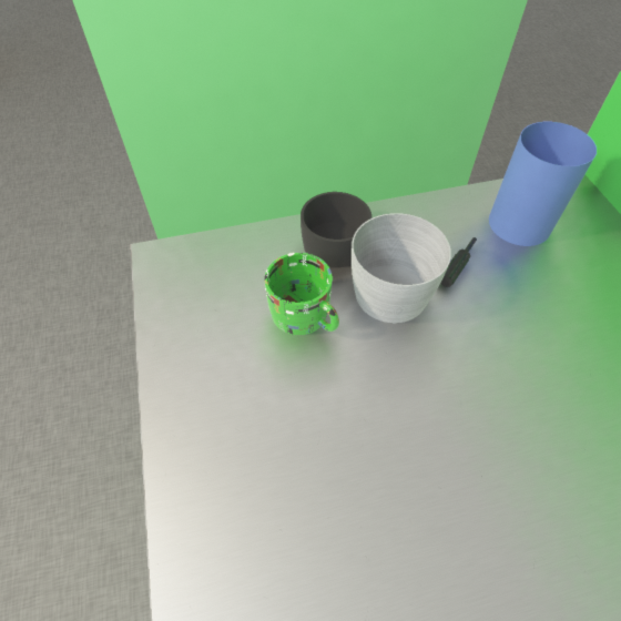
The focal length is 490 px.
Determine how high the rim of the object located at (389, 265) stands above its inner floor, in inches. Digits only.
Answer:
4
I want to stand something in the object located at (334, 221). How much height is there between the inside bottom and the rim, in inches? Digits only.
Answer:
2
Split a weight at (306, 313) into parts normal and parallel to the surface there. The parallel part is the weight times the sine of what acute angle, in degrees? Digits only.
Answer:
88
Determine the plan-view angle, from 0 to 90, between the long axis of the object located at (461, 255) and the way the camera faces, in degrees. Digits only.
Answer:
34
